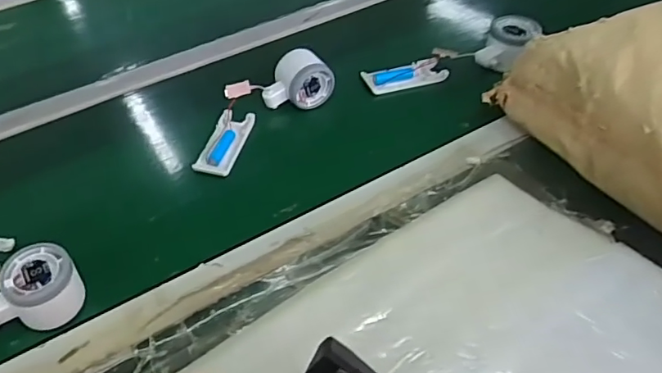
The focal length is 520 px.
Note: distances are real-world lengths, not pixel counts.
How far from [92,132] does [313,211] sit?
11.21 inches

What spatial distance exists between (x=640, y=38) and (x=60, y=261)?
21.97 inches

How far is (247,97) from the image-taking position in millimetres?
614

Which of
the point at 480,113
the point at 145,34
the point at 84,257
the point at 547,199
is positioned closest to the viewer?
the point at 84,257

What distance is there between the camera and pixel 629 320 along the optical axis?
495 millimetres

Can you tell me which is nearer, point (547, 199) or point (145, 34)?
point (547, 199)

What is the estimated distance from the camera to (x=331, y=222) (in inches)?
20.19

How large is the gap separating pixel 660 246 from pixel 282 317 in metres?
0.348

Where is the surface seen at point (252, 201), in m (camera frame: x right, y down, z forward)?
(-0.085, 0.016, 0.538)

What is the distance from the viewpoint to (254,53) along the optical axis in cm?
70.9

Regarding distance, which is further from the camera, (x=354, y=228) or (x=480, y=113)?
(x=480, y=113)

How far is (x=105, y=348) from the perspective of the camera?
0.408 m

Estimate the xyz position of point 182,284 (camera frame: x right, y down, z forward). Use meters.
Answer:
(-0.136, 0.089, 0.455)

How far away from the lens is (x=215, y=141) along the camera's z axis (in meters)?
0.577

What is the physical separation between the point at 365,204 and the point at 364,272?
0.082 meters

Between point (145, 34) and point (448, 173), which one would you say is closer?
point (448, 173)

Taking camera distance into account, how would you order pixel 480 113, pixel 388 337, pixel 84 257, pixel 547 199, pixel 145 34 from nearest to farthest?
1. pixel 388 337
2. pixel 84 257
3. pixel 547 199
4. pixel 480 113
5. pixel 145 34

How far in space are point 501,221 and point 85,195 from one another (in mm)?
420

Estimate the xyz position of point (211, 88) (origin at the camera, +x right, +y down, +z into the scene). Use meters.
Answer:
(-0.159, -0.129, 0.662)

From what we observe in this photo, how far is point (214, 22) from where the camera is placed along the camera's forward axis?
2.726 ft

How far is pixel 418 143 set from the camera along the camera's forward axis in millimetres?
619

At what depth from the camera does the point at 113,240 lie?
49.0 cm

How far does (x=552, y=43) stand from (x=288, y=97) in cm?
28.0
